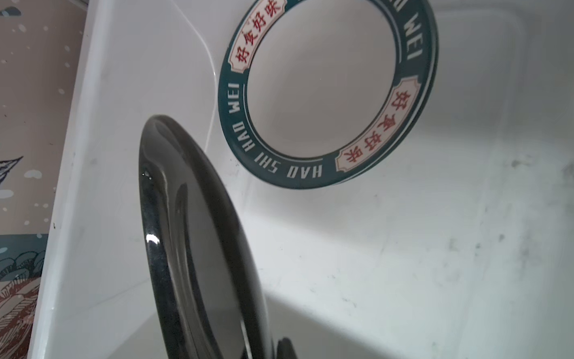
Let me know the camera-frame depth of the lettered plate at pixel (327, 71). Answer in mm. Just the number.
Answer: 238
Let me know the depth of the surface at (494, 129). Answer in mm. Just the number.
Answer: 200
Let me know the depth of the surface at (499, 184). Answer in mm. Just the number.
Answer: 195
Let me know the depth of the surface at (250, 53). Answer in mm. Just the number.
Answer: 269
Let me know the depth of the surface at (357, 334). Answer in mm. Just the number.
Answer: 220
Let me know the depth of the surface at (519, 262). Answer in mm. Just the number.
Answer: 183
